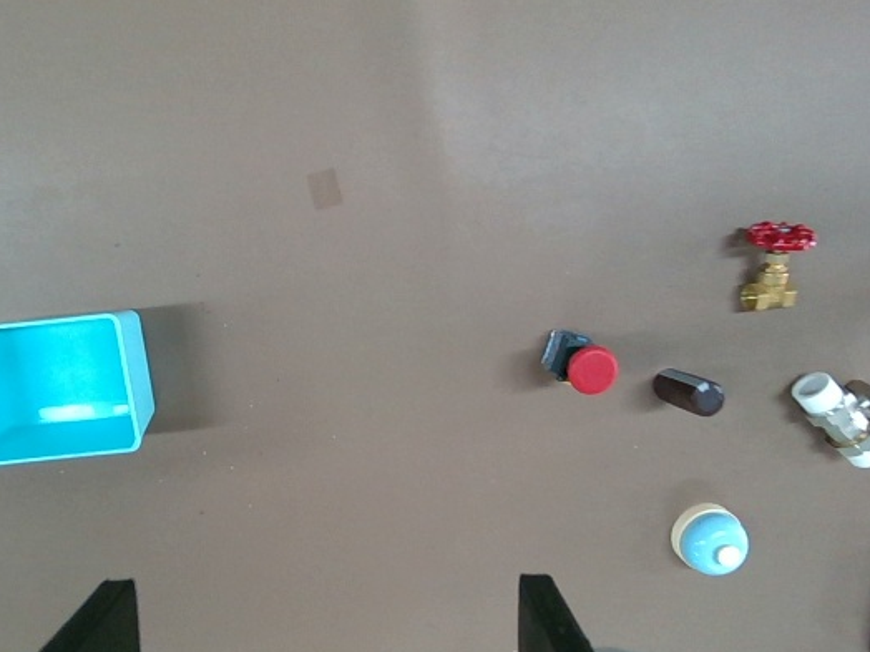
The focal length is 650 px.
How wide is the red button, so I know how far to open the claw?
The breadth of the red button is about 39 millimetres.
Depth of the red button from the viewer?
The red button is at a depth of 496 millimetres.
